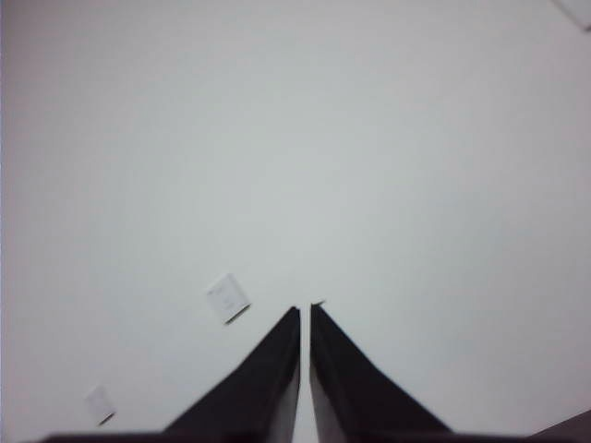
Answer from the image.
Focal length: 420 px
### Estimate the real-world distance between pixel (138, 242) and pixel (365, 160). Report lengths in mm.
approximately 532 mm

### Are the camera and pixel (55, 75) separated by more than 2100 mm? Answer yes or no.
no

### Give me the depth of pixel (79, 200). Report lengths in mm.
approximately 979 mm

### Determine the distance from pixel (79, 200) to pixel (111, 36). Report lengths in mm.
approximately 404 mm

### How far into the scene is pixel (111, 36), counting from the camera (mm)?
approximately 1011 mm

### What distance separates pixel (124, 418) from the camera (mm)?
approximately 913 mm

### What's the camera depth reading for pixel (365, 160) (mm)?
approximately 802 mm

